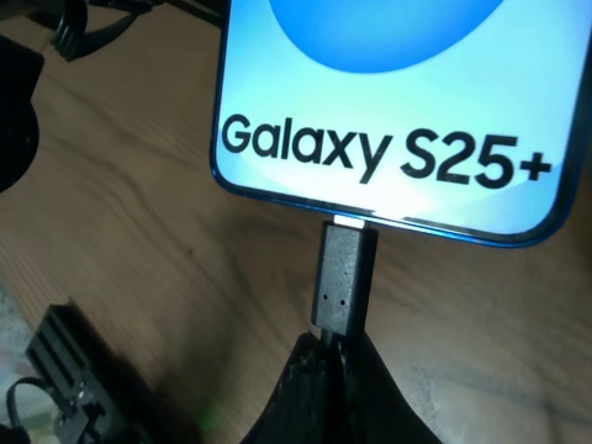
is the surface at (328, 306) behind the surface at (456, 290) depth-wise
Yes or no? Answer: No
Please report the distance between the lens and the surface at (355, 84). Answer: The surface at (355, 84) lies at roughly 7.3 cm from the camera.
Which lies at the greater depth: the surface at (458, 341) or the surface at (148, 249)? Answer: Checking the surface at (458, 341) against the surface at (148, 249), the farther from the camera turns out to be the surface at (148, 249).
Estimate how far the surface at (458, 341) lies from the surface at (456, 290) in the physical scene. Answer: The vector from the surface at (456, 290) to the surface at (458, 341) has a length of 3.1 cm.
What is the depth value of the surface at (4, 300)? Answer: Along the camera's viewing axis, the surface at (4, 300) is 76.4 cm out.
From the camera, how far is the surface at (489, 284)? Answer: The depth of the surface at (489, 284) is 23.7 cm.
